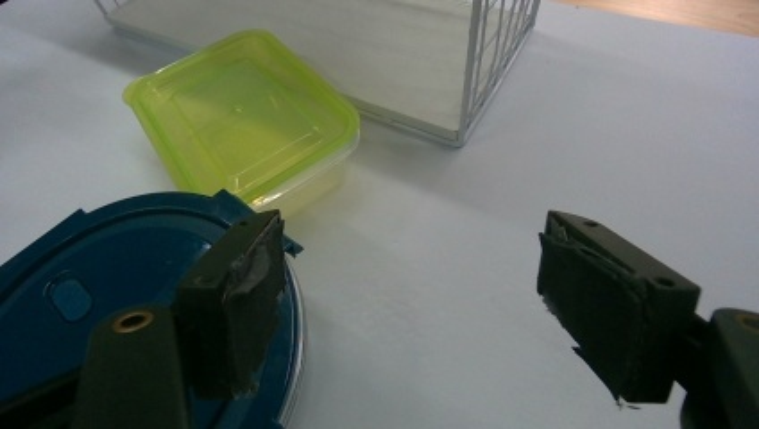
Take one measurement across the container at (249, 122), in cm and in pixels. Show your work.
Real size ≈ 11.3 cm
Edge pixels: (168, 173), (323, 80)
Size in pixels = √((323 − 168)² + (173 − 80)²) = 181 px
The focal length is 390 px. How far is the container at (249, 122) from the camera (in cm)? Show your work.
Depth = focal length × real size / size in pixels = 390 × 11.3 / 181 = 24.3 cm
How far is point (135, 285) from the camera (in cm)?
17.0
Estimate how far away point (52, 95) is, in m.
0.355
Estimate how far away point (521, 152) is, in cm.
27.2
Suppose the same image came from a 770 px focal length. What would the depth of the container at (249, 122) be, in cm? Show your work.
Depth = focal length × real size / size in pixels = 770 × 11.3 / 181 = 48.1 cm
